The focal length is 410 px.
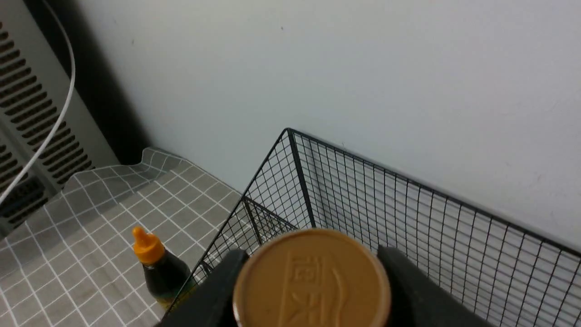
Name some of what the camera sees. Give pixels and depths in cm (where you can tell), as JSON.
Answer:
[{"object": "brown-gold cap", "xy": [312, 277], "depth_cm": 9.0}, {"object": "white cable", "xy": [61, 116]}]

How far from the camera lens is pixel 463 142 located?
1.098 feet

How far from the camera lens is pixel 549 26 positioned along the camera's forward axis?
0.800ft

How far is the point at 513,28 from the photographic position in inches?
10.12

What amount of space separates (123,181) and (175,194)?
0.133 m

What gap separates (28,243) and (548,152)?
0.869 m

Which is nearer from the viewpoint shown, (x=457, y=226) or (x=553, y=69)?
(x=553, y=69)

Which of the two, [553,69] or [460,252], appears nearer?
[553,69]

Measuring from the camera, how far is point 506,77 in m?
0.278

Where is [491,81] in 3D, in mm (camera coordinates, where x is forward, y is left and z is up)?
(287, -133, 62)

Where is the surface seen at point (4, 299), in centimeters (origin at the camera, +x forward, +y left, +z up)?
(69.7, 50.0, -21.8)

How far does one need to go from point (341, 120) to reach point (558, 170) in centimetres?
20.4

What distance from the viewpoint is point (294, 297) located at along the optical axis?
0.283ft

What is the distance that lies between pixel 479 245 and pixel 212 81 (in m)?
0.402

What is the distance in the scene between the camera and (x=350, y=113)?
1.362 ft

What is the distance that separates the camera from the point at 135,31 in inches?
25.35

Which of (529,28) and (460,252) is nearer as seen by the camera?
(529,28)

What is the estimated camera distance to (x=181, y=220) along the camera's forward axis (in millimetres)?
789
